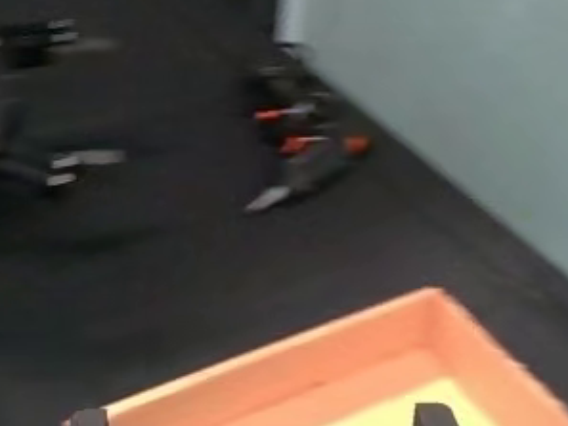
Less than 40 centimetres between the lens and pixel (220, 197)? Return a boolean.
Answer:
False
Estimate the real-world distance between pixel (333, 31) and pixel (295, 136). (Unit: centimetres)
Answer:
Best guess: 61.1 centimetres.
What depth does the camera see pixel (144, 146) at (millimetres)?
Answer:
About 539 millimetres.
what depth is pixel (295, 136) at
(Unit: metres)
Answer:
That's 0.531 metres.
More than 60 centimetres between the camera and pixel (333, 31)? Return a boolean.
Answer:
True
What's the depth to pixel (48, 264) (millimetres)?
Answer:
About 434 millimetres.
